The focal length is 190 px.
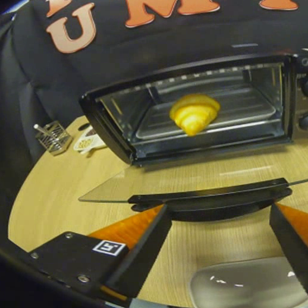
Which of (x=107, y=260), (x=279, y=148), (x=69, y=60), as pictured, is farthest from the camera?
(x=69, y=60)

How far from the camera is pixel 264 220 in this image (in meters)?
0.205

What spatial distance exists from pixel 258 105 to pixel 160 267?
0.340m

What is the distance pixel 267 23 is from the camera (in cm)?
47.7

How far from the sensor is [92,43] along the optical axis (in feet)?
2.378

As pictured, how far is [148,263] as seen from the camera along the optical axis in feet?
0.336

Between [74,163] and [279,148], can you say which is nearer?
[279,148]

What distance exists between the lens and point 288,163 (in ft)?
0.824

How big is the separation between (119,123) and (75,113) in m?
0.863

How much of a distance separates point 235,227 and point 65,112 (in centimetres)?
112.9

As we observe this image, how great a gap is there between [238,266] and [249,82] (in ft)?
1.421

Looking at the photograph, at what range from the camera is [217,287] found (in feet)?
0.539

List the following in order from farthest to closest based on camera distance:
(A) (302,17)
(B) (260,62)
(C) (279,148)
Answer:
1. (A) (302,17)
2. (C) (279,148)
3. (B) (260,62)

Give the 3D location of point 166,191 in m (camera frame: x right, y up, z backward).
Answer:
(0.018, -0.071, -0.317)

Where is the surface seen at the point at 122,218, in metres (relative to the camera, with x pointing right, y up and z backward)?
(-0.060, -0.122, -0.312)

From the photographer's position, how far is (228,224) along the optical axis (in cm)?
22.7

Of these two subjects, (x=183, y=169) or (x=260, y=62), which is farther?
(x=183, y=169)

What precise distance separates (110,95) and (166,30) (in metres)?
0.565

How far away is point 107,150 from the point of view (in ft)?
1.670

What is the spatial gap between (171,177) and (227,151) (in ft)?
0.362

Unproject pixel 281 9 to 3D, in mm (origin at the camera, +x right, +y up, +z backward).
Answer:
(405, 630, -404)

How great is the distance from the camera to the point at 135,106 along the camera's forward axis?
1.268 ft

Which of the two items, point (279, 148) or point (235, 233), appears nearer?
point (235, 233)
